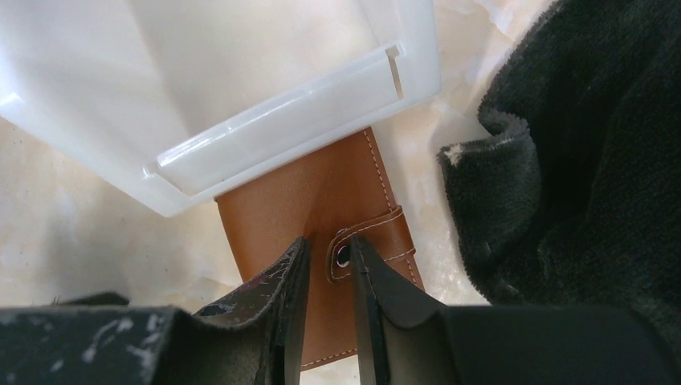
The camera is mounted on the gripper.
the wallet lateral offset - Left: 4 mm
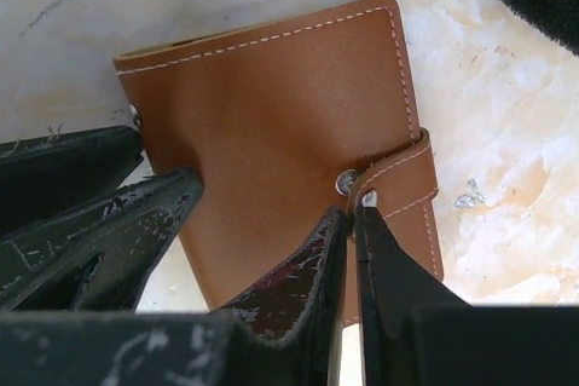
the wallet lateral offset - Left: 22 mm
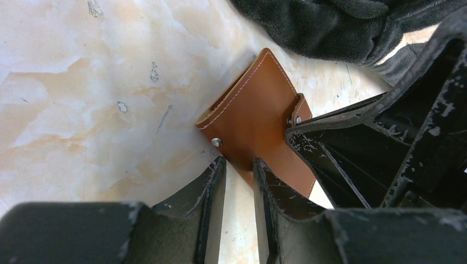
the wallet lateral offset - Right: 15 mm
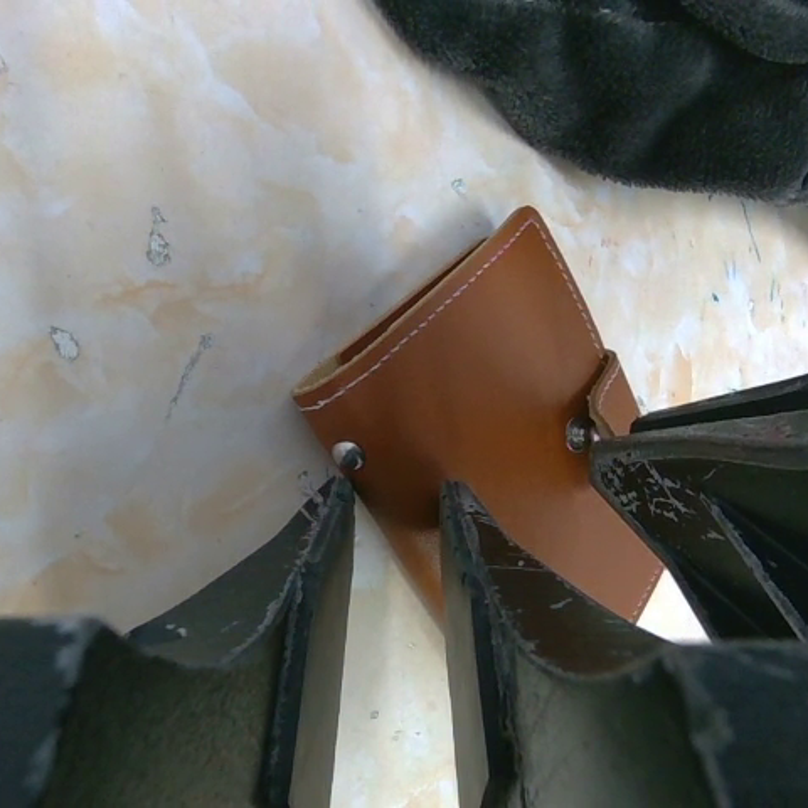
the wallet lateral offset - Right: 17 mm
